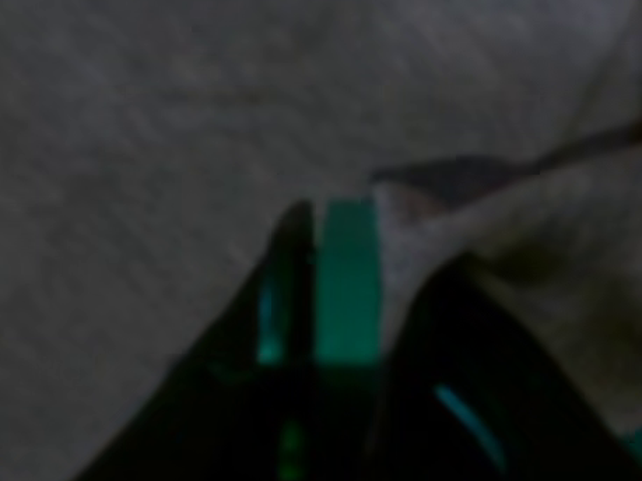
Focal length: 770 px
Question: Am I right that pixel (571, 241) is closer to the camera than pixel (119, 401), or not? (Y/N)
Answer: Y

Question: how far apart pixel (571, 241) and pixel (638, 42)
Measure in cm.
Answer: 2.9 cm

Question: What distance separates pixel (350, 35) from the camera, in cm?
Answer: 12.5 cm

Question: From the camera's point of view, is pixel (227, 85) or pixel (638, 42) farther away?
Answer: Pixel (227, 85)

Question: what is distance of pixel (571, 76) to the camera
Measure in cm.
Answer: 11.4 cm

